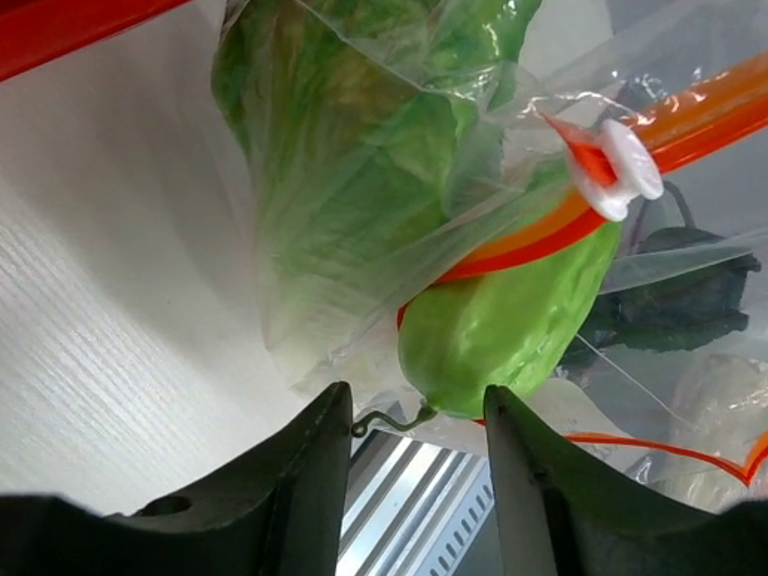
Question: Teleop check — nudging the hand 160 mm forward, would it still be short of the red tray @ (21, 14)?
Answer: no

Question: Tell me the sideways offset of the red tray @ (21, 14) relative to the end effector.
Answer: left by 10.8 cm

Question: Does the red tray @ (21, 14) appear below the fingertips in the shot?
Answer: no

